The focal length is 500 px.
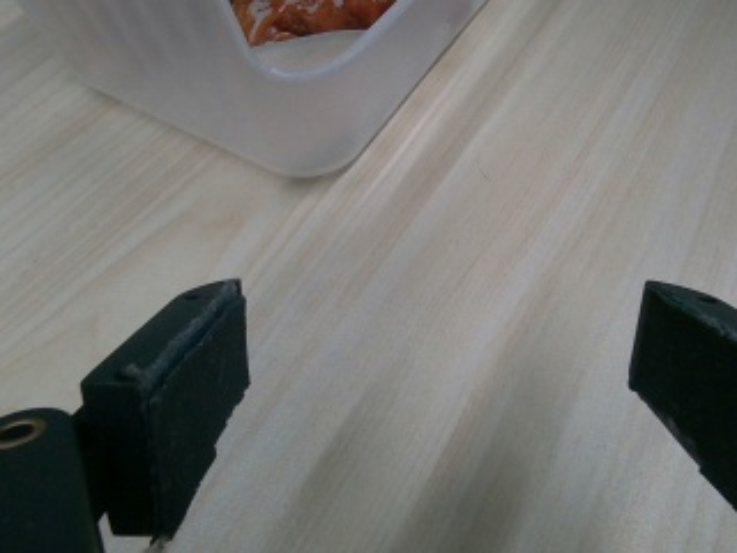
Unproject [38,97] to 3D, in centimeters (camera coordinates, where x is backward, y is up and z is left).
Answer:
(-20.9, 7.2, 13.4)

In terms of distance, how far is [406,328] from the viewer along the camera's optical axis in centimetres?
14.9

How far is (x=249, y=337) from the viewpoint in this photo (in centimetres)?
15.1

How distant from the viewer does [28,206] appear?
181 mm

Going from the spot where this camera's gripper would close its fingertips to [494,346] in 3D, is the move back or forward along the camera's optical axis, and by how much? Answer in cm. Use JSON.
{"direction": "forward", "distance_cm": 3.2}

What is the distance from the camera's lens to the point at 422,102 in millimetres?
196

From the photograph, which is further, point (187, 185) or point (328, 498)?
point (187, 185)

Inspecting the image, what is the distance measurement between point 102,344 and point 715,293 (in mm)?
187

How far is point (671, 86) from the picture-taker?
193 mm

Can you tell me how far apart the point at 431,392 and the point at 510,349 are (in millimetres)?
27

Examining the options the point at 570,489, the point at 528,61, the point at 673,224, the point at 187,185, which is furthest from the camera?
the point at 528,61

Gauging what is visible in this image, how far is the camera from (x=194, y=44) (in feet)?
0.428

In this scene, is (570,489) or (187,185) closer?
(570,489)

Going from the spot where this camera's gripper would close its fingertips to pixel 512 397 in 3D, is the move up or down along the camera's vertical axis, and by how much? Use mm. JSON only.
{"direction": "down", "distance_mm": 26}

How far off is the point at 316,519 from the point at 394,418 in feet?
0.105

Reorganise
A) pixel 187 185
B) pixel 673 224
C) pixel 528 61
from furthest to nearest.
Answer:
pixel 528 61 → pixel 187 185 → pixel 673 224

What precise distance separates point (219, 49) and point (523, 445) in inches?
5.05

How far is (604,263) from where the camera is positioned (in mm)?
156

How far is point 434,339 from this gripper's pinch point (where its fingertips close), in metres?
0.036

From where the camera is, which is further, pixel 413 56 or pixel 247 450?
pixel 413 56

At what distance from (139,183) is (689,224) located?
191mm

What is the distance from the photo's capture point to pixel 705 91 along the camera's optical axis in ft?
0.625

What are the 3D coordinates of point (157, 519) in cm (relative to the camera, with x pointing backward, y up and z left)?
(-6.9, -3.3, 2.8)

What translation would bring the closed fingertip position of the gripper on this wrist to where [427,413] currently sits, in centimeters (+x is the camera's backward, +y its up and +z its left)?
(-2.4, -3.0, 0.0)

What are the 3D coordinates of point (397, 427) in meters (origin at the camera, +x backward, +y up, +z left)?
(-0.136, -0.041, -0.008)

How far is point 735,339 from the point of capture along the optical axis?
0.068m

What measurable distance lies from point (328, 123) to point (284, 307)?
57mm
